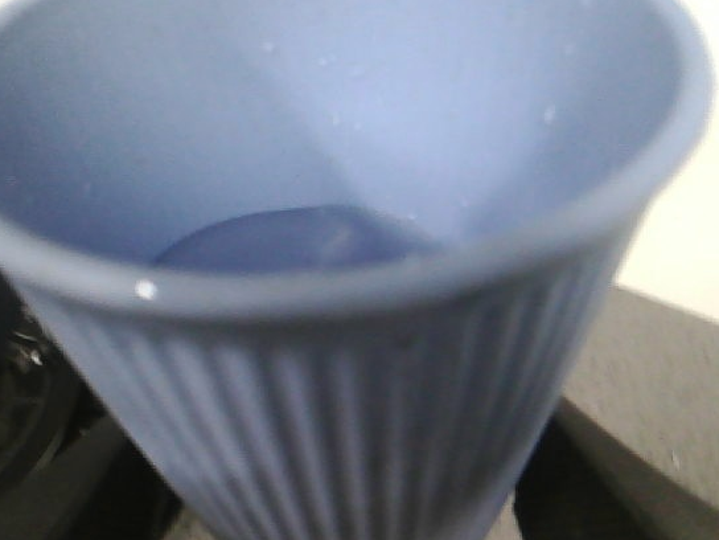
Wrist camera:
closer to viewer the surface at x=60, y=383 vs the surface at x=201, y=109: the surface at x=201, y=109
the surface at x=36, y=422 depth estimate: 0.289 m
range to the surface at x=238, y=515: 0.081 m
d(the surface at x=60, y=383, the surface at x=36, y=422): 0.020 m
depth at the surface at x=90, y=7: 0.091 m
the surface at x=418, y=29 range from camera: 0.109 m
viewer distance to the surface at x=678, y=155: 0.061 m
